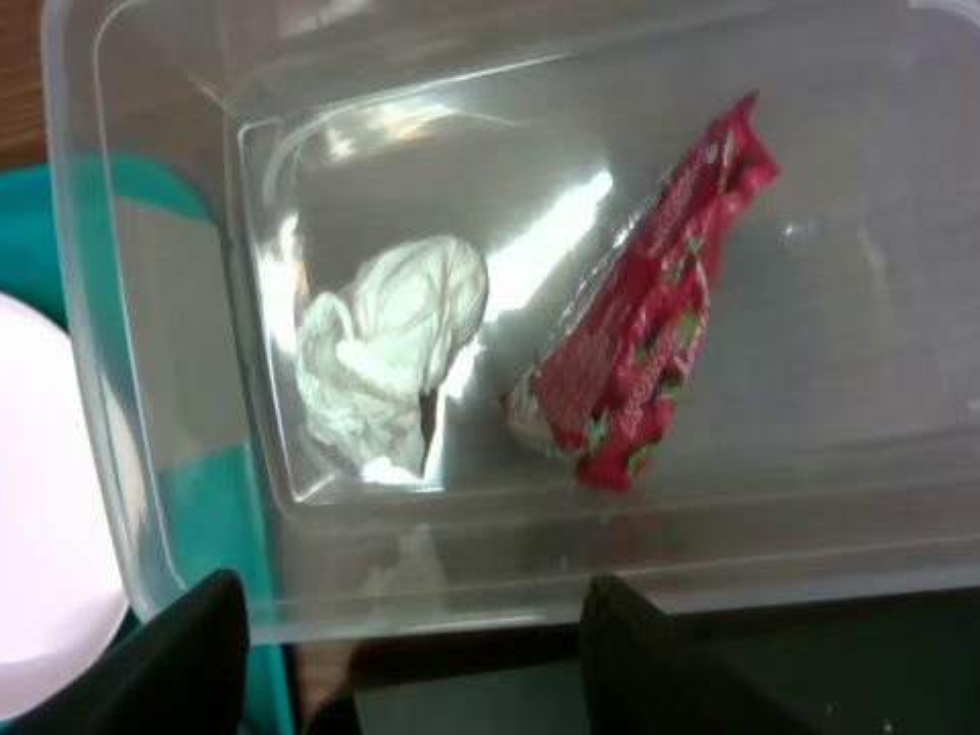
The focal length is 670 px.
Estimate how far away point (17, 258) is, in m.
0.289
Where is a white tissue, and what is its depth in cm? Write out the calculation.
Location: (386, 329)
Edges: (304, 312), (446, 369)
Span in the image = √((446 − 304)² + (369 − 312)²) = 153 px
True span ≈ 5.2 cm
Depth = focal length × true span ÷ span in the image = 670 × 5.2 ÷ 153 = 22.8 cm
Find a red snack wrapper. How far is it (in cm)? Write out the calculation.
Location: (591, 401)
Edges: (560, 453), (769, 154)
Span in the image = √((769 − 560)² + (453 − 154)²) = 365 px
True span ≈ 11.9 cm
Depth = focal length × true span ÷ span in the image = 670 × 11.9 ÷ 365 = 21.8 cm
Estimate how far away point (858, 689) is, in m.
0.242
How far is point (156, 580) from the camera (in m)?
0.177
